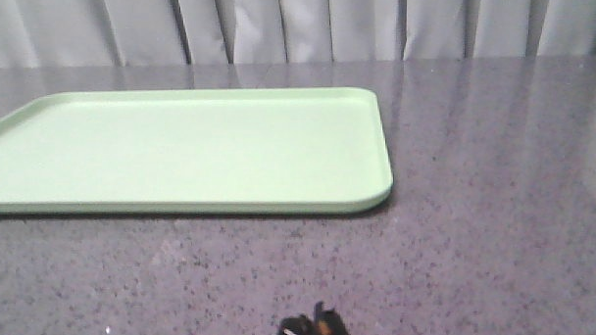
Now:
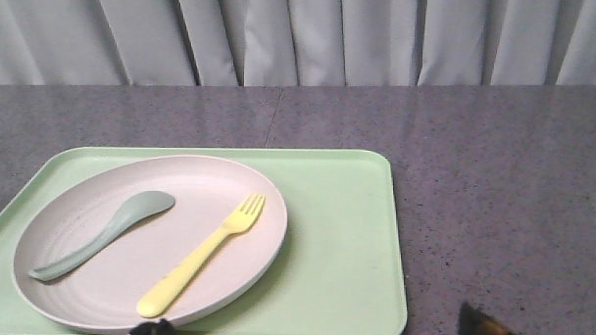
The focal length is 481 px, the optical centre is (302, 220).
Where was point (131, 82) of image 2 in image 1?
[124, 63]
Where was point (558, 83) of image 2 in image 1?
[538, 54]
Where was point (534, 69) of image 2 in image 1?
[515, 39]
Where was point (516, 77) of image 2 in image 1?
[497, 49]
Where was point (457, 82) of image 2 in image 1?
[441, 56]
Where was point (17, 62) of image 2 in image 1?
[14, 43]
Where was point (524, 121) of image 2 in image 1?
[508, 76]
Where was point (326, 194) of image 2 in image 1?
[312, 119]
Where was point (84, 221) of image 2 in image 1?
[65, 137]
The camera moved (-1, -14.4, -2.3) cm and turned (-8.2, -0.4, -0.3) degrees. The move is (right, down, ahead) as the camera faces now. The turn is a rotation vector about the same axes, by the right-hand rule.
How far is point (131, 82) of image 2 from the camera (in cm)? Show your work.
In image 1: (124, 63)
Lens distortion: small
With the camera's turn undone = (124, 63) rotated by (8.2, 0.4, 0.3) degrees = (118, -18)
Disparity in y = -18 - 82 = -100 px
Pixels from centre = -18 - 220 = -238 px
Depth = (focal length * move down - pixels from centre * move ahead) / disparity = (481 * (-14.4) - (-238) * (-2.3)) / (-100) = (-6926.4 - 547.4) / (-100) = -7473.8 / (-100) = 74.7 cm
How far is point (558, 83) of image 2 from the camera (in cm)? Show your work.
In image 1: (538, 54)
Lens distortion: small
With the camera's turn undone = (538, 54) rotated by (8.2, 0.4, 0.3) degrees = (558, -27)
Disparity in y = -27 - 83 = -110 px
Pixels from centre = -27 - 220 = -247 px
Depth = (focal length * move down - pixels from centre * move ahead) / disparity = (481 * (-14.4) - (-247) * (-2.3)) / (-110) = (-6926.4 - 568.1) / (-110) = -7494.5 / (-110) = 68.1 cm
